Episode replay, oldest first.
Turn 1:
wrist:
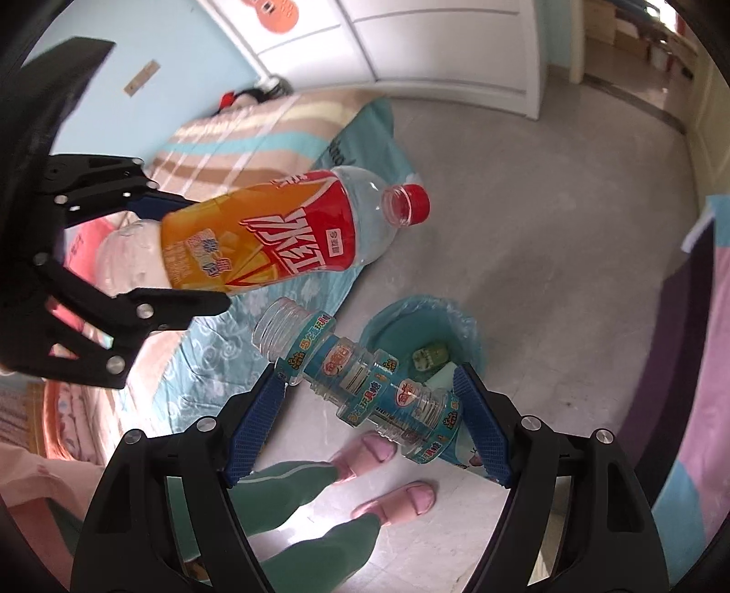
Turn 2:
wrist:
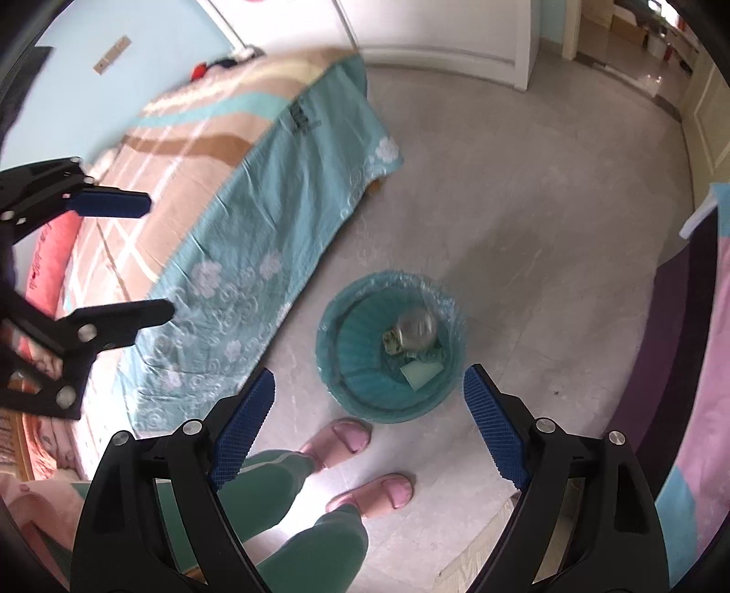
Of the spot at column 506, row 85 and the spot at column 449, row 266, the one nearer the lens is the spot at column 449, row 266.
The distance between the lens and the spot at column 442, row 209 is 678 mm.
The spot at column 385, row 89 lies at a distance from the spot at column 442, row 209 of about 680 mm.
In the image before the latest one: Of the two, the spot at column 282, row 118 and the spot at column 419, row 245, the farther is the spot at column 419, row 245.
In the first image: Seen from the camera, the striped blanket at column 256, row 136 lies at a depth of 583 mm.
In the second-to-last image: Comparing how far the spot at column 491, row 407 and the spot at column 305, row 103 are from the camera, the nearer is the spot at column 491, row 407.
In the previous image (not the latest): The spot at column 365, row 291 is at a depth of 788 mm.
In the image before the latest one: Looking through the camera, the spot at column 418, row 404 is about 101 mm away.
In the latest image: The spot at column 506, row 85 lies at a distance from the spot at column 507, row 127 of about 267 mm.
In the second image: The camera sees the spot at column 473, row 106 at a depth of 760 mm.
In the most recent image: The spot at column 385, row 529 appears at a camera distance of 508 mm.
